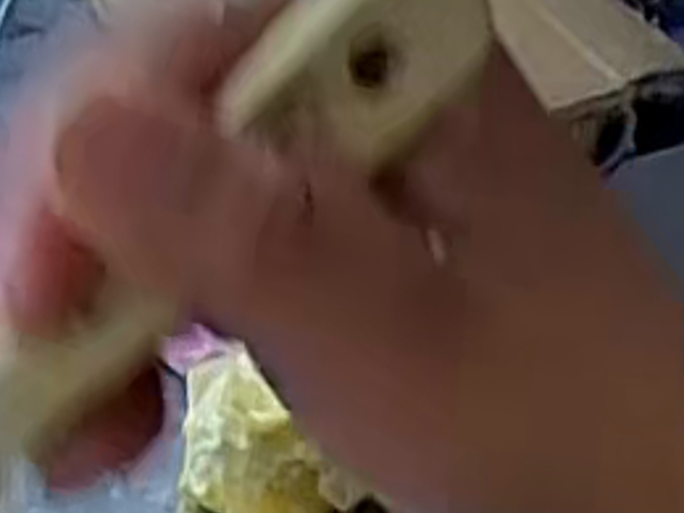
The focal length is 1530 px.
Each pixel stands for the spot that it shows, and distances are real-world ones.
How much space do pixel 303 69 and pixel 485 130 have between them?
26mm

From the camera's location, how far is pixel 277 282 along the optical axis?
0.602 ft

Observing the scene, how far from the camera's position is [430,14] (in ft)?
0.641

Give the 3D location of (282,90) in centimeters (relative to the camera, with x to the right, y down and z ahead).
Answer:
(-0.7, -2.0, 19.1)

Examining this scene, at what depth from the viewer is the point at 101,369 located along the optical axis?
195 mm

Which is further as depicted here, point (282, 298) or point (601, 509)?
point (601, 509)

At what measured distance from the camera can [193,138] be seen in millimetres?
183

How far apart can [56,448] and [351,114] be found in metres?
0.059

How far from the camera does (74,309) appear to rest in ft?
0.631

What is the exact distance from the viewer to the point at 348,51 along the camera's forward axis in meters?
0.192

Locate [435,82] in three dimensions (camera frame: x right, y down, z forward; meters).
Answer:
(0.012, -0.022, 0.197)

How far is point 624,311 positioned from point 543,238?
1.8cm

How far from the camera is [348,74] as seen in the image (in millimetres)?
192

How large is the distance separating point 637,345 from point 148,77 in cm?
8.0

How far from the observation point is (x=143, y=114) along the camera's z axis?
0.182 metres

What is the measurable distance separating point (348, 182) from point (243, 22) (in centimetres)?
2.4

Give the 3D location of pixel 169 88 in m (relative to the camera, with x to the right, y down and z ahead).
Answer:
(-0.020, -0.020, 0.184)

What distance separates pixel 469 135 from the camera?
200mm

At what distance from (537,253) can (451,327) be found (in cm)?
1.9
